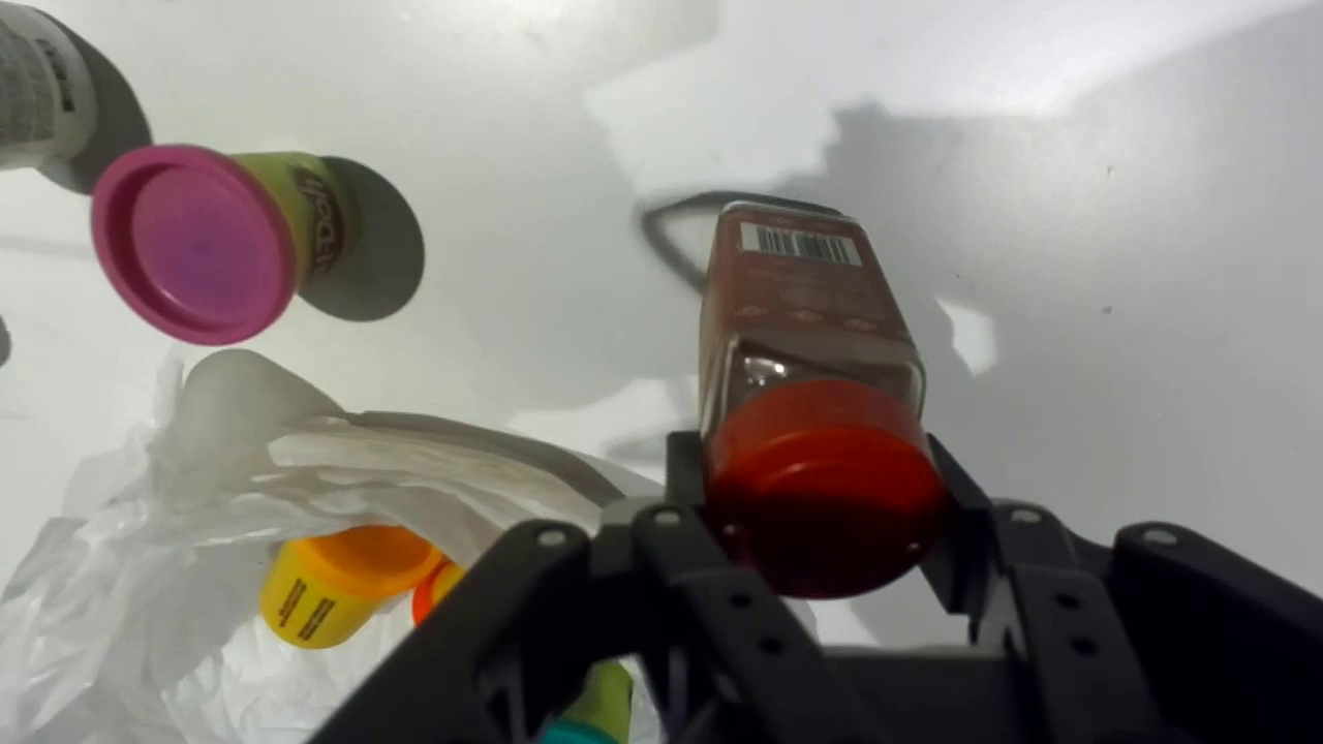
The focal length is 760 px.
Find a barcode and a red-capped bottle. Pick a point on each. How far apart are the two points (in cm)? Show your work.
Barcode: at (792, 244), depth ≈ 17.8 cm
Red-capped bottle: at (824, 484), depth ≈ 13.0 cm
Offset across the image ≈ 5.0 cm
Depth offset = 17.8 - 13.0 = 4.8 cm
Total distance = √(offset across the image² + depth offset²) = √(5.0² + 4.8²) = 6.9 cm
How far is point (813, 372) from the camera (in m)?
0.144
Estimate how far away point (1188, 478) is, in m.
0.244
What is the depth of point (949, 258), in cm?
22.5
